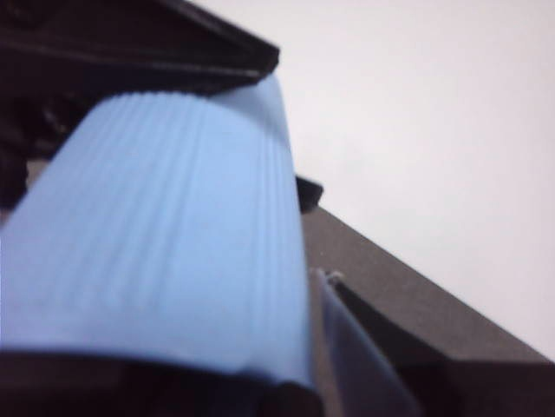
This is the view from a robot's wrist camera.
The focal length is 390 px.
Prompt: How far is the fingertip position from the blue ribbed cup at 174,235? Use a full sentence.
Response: The straight-line distance between the gripper tips and the blue ribbed cup at 174,235 is 72 mm.

